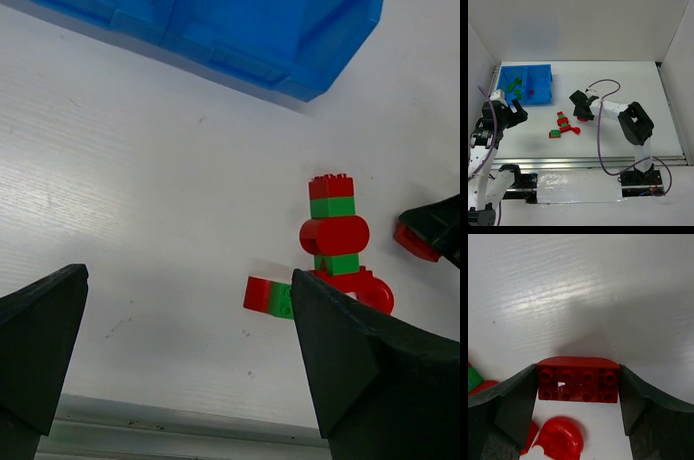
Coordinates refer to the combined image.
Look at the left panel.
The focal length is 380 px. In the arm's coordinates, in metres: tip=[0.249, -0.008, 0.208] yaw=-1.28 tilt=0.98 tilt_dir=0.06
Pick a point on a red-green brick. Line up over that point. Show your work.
Red-green brick: pixel (269, 296)
Going straight down, the gripper lands at: (124, 263)
Gap right in the image ≈ 0.132 m
Gap up in the image ≈ -0.030 m
Image right, in the arm's axes = (cos(yaw), sin(yaw)) = (cos(-1.28), sin(-1.28)) = (0.287, -0.958)
Image up, in the arm's axes = (-sin(yaw), cos(yaw)) = (0.958, 0.287)
Move = gap right × image right + gap up × image up = 0.132 × (0.287, -0.958) + (-0.030) × (0.958, 0.287) = (0.009, -0.135) m
New position = tip + move = (0.249, -0.008) + (0.009, -0.135) = (0.258, -0.143) m
Length of the move = √(0.009² + (-0.135)²) = 0.135 m
Lined up before moving (within 0.02 m)? 0.135 ≥ 0.02, so no
